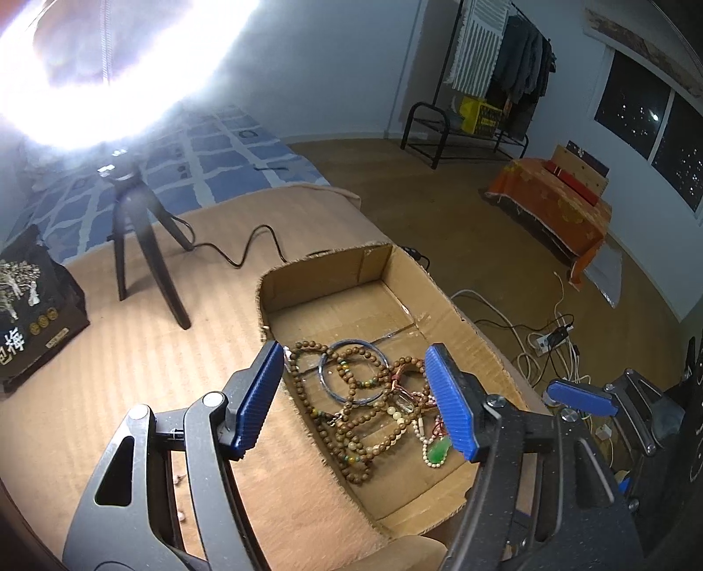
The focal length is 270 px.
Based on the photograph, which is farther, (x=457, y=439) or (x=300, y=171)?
(x=300, y=171)

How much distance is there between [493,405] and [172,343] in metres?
0.303

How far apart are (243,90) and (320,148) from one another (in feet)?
2.017

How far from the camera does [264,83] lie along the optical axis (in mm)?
1176

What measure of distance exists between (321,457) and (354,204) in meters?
0.464

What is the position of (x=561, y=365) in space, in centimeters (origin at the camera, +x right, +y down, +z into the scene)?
(70.6, 29.8, 67.4)

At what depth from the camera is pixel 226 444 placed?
6.0 cm

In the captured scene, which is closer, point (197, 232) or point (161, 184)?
point (197, 232)

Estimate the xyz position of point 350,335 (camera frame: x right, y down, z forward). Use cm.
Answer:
(-0.1, 6.3, 28.6)

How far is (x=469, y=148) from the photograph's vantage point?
7.104 ft

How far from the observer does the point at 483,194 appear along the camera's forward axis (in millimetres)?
1482

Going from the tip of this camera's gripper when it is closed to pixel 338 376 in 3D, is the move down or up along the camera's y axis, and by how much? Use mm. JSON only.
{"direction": "down", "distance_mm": 63}

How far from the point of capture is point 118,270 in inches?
9.60

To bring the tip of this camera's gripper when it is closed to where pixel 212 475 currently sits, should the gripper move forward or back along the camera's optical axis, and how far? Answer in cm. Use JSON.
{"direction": "back", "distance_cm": 8.5}

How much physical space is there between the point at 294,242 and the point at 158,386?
0.269 meters

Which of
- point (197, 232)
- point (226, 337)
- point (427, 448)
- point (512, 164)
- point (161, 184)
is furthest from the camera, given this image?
point (512, 164)

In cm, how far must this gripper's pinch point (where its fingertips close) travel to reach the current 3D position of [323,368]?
14.1

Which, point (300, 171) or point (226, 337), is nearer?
point (226, 337)

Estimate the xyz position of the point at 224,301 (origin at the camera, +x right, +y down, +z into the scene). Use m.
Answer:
(-0.153, 0.029, 0.301)

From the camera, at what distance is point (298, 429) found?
8.50 inches

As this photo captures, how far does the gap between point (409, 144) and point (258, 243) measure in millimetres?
1710

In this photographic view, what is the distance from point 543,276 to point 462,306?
58.2 centimetres

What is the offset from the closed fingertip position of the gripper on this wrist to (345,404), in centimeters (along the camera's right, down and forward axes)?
(-0.5, 7.9, 9.3)

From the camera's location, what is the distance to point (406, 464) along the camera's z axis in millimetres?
199

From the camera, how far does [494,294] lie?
878 millimetres

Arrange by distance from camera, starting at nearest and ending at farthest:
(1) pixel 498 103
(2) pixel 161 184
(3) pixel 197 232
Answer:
(3) pixel 197 232 → (2) pixel 161 184 → (1) pixel 498 103

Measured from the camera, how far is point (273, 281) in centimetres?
26.4
